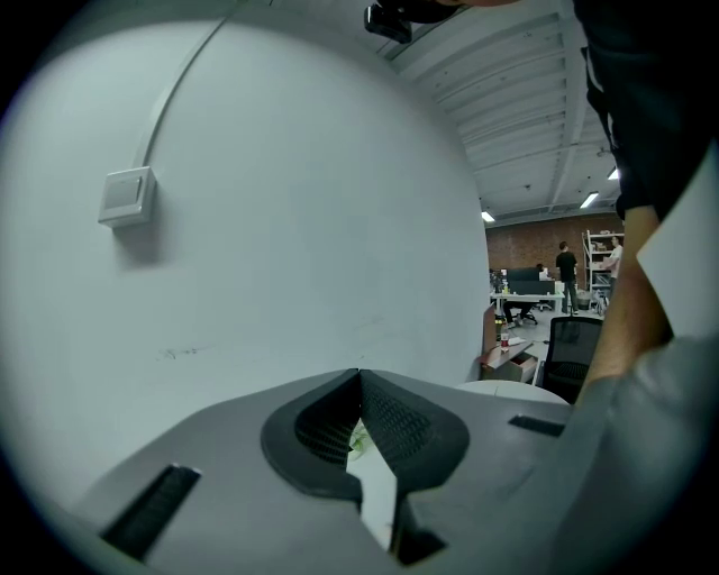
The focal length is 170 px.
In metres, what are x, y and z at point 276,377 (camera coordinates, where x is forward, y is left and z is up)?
(0.297, 0.168, -0.186)

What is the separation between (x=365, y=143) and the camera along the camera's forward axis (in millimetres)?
454

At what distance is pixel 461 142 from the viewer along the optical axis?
127.2cm

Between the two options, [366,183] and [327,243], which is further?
[366,183]

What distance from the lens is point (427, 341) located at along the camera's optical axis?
2.087 feet

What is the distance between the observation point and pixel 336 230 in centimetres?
39.0

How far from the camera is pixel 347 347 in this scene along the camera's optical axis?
403 mm

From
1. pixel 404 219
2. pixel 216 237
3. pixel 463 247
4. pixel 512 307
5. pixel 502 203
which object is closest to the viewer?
pixel 216 237

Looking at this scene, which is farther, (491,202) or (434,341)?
(491,202)

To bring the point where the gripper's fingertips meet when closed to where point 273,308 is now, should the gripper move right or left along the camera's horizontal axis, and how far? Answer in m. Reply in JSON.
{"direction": "left", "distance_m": 0.174}

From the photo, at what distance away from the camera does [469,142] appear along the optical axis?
1.565 m

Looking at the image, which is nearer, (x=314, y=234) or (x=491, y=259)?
(x=314, y=234)

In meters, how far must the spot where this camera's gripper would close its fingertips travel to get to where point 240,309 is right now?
0.270

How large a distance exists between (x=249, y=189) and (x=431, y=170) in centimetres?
84.2

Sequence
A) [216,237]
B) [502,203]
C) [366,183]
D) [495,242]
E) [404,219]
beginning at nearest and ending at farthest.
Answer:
[216,237], [366,183], [404,219], [502,203], [495,242]

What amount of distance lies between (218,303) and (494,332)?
2.067 m

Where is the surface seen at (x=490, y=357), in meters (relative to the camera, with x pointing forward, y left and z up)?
(1.091, -1.029, -0.571)

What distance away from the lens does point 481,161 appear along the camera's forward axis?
1940 mm

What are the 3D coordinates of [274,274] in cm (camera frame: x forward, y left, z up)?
(30.5, 16.5, 2.2)

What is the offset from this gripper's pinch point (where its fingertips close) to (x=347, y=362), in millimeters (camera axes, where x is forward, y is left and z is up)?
(292, 40, -138)

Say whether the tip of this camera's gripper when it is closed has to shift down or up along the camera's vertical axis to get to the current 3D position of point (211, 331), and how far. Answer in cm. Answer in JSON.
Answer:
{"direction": "down", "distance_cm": 2.6}

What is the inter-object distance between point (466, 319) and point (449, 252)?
0.462m

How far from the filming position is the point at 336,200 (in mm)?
390

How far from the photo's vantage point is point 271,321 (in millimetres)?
298

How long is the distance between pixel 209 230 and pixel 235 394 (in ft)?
0.996

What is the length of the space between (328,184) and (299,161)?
89mm

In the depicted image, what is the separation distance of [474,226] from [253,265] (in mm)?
1448
